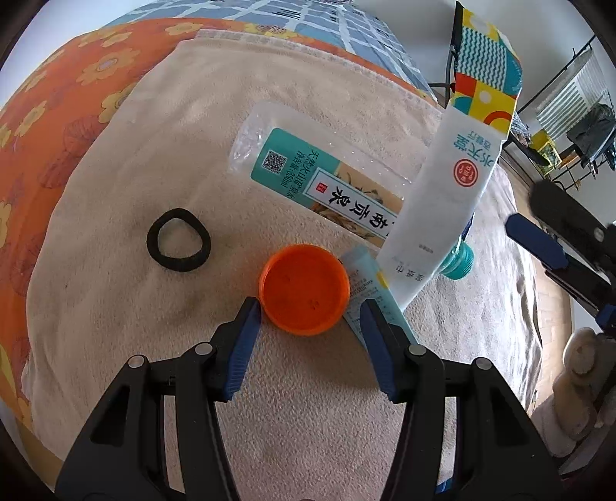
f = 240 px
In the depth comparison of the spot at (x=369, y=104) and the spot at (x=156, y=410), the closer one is the spot at (x=156, y=410).
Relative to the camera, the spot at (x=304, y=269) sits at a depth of 125 mm.
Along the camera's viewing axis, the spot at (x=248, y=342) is 94 mm out.
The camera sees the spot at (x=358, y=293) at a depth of 133 mm.
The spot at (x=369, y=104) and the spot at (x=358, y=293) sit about 228 mm from each other.
